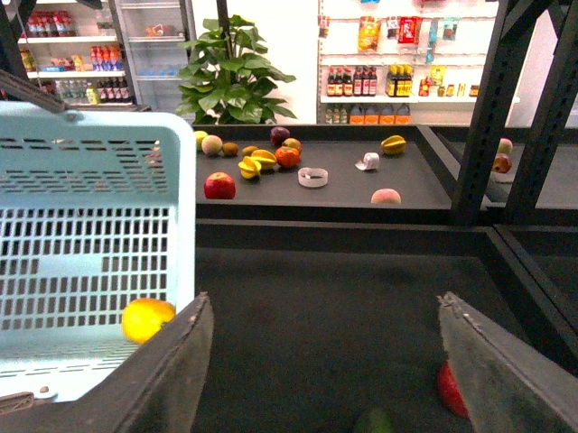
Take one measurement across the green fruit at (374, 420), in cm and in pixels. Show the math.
Real size ≈ 4.4 cm
Endpoints: (357, 420), (390, 420)
Size in pixels = 390 − 357 = 33 px
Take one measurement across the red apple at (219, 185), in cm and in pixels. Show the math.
Real size ≈ 9.0 cm
Endpoints: (204, 185), (235, 185)
Size in pixels = 235 − 204 = 31 px
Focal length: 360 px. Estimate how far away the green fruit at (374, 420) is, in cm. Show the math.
Depth = focal length × real size / size in pixels = 360 × 4.4 / 33 = 48.0 cm
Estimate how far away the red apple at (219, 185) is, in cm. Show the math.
Depth = focal length × real size / size in pixels = 360 × 9.0 / 31 = 104.5 cm
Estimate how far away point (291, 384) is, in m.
0.57
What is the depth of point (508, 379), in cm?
7.3
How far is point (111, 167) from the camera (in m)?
0.44
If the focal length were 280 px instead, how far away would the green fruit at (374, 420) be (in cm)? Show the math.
Depth = focal length × real size / size in pixels = 280 × 4.4 / 33 = 37.3 cm
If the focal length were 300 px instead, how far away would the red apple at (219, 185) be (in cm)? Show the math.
Depth = focal length × real size / size in pixels = 300 × 9.0 / 31 = 87.1 cm
